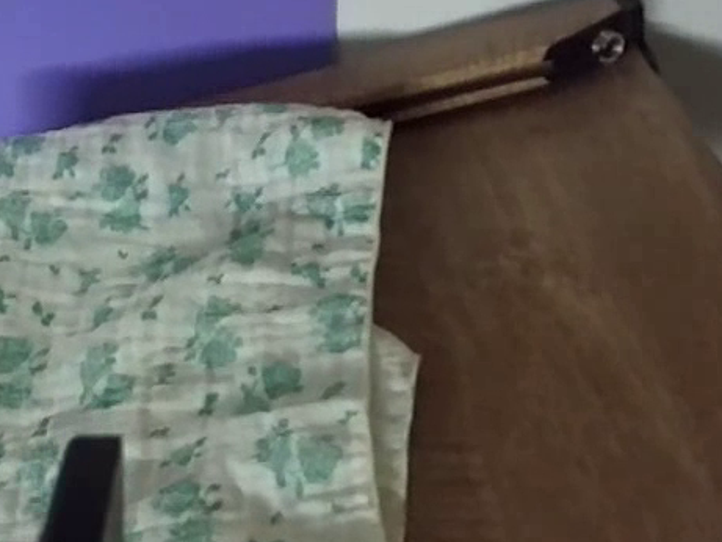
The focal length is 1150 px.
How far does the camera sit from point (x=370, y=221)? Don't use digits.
Thirty-eight centimetres
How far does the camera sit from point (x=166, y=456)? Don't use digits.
Thirty-two centimetres
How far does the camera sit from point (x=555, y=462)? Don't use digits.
Thirty-one centimetres
